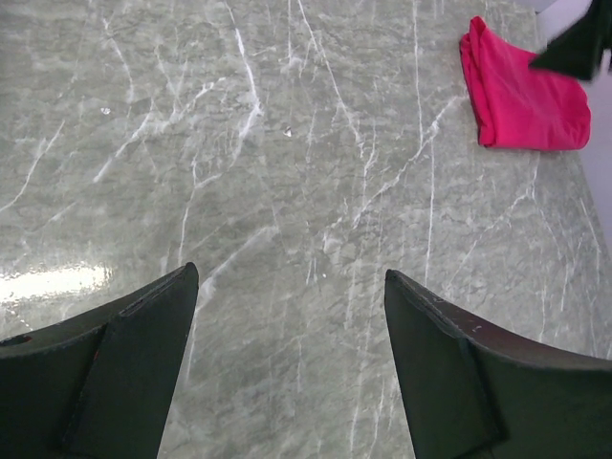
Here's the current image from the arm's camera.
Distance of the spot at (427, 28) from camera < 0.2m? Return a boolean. false
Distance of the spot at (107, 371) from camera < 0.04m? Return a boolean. false
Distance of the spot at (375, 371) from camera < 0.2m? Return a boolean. false
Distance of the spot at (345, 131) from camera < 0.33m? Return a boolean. false
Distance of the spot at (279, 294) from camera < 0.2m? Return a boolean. false
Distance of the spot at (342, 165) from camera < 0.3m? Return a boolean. false
